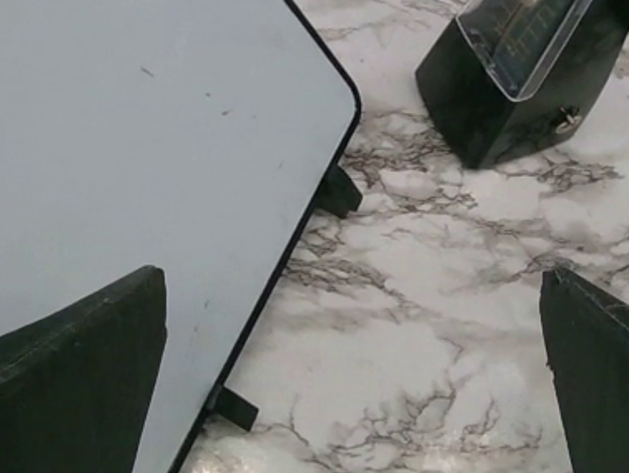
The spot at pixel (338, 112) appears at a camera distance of 41.6cm.
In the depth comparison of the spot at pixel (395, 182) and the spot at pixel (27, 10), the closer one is the spot at pixel (27, 10).
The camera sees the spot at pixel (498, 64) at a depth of 39.4cm.
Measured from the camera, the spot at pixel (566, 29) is 35.5cm away.
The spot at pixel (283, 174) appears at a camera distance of 38.1cm.
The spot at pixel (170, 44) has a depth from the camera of 32.9cm.
